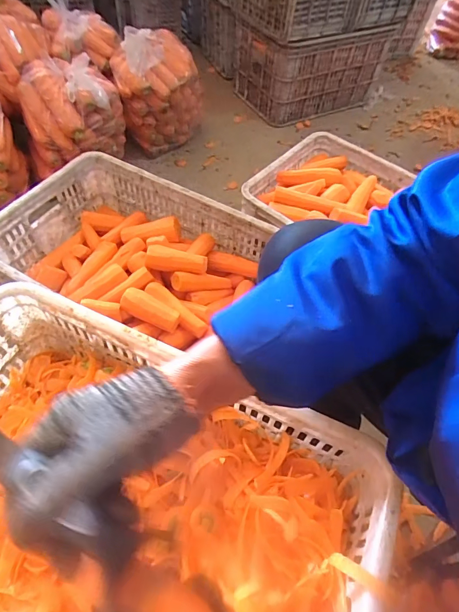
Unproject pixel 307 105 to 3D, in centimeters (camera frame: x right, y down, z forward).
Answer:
(31.2, -80.4, 149.7)

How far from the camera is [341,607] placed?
40.7 centimetres

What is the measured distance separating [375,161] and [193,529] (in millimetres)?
857

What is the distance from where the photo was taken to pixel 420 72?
1974mm

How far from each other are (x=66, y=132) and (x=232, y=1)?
1.288 meters

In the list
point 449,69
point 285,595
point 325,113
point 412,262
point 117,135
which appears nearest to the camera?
point 412,262

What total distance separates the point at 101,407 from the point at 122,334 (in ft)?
0.956

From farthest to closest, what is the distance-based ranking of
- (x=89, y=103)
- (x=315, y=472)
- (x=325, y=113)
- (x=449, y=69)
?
(x=449, y=69), (x=325, y=113), (x=89, y=103), (x=315, y=472)

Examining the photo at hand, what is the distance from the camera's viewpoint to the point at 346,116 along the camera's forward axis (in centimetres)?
157.5

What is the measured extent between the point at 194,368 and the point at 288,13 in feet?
4.752

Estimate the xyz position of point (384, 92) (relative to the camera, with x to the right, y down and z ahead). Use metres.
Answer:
(0.723, -0.993, 1.736)

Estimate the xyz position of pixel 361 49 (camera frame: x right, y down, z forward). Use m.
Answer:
(0.509, -0.987, 1.437)

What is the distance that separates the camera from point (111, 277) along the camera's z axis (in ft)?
2.398

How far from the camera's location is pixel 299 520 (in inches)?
18.26

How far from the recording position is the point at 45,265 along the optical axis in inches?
31.50

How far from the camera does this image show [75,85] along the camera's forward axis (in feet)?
3.310

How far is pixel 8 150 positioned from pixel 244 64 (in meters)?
1.081

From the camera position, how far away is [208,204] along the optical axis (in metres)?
0.771

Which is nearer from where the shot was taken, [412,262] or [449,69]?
[412,262]

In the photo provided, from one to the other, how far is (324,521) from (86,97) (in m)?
1.126

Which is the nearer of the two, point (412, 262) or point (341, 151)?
point (412, 262)

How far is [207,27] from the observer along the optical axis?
2230mm

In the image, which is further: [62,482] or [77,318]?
[77,318]
